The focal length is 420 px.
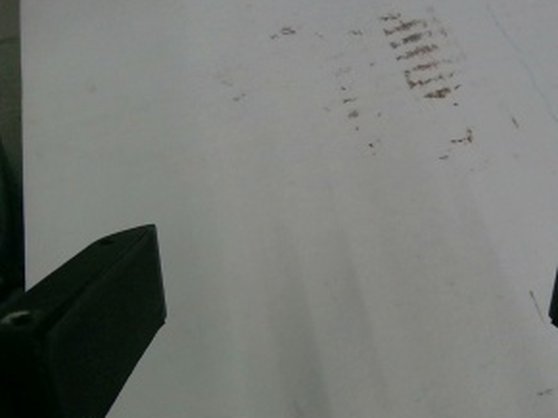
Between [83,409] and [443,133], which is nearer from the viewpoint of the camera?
[83,409]

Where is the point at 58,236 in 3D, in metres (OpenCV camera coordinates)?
(-0.112, 0.014, 0.223)

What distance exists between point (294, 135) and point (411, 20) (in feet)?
0.38

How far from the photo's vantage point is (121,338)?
0.261ft

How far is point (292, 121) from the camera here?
242 mm

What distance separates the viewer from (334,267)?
208mm

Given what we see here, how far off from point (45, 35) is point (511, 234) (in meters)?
0.30

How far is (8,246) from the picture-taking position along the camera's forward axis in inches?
15.44

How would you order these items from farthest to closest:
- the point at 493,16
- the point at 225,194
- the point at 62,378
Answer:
the point at 493,16, the point at 225,194, the point at 62,378

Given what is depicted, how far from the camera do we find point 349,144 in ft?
0.77

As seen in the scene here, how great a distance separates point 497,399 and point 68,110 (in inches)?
10.78

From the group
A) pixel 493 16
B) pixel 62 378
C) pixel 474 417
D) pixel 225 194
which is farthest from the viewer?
pixel 493 16

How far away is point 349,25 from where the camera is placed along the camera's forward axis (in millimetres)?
268

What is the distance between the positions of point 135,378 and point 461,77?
0.24 m

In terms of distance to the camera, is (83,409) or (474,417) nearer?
(83,409)

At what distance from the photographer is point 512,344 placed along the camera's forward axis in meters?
0.19

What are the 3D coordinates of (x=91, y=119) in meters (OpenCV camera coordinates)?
(-0.107, -0.051, 0.251)

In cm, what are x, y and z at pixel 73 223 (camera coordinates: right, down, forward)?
(-10.5, 0.8, 22.6)

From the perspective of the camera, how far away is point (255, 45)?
266 millimetres

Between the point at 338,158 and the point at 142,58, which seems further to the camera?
the point at 142,58

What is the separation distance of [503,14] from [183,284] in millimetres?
265

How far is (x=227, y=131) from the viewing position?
242 mm

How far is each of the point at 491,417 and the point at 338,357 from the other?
73 mm
